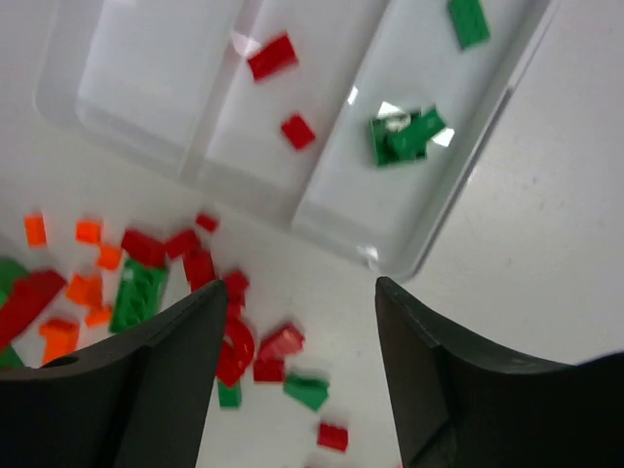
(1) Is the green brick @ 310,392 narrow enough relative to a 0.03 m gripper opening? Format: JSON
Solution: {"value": true}
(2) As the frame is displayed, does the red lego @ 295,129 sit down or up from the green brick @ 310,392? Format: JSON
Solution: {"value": "up"}
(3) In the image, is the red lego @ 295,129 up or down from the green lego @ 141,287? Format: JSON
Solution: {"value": "up"}
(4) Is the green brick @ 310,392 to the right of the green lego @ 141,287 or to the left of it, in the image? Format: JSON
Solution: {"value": "right"}
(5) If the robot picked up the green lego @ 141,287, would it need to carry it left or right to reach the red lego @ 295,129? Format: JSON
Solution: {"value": "right"}
